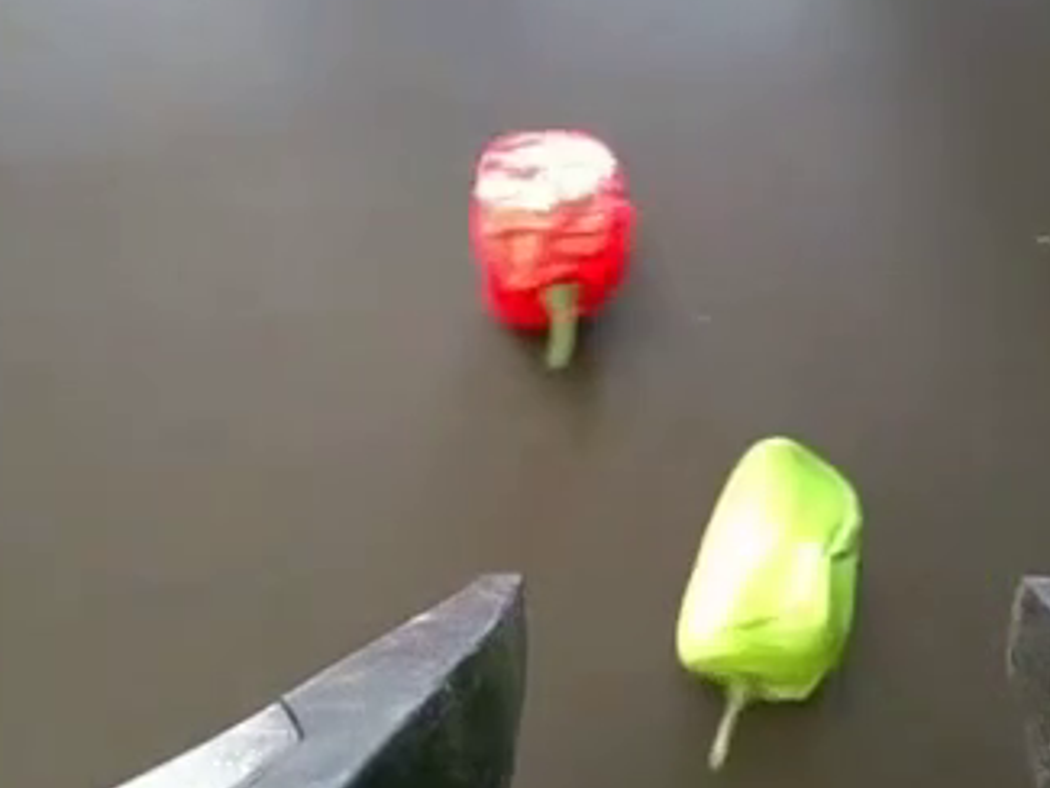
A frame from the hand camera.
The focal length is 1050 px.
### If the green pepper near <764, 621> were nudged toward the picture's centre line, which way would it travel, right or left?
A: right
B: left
B

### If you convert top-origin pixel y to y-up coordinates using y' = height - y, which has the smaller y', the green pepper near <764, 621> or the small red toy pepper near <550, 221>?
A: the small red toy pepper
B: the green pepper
B

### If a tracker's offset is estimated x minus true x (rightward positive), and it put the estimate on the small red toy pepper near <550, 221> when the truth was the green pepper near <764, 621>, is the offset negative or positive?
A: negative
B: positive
A

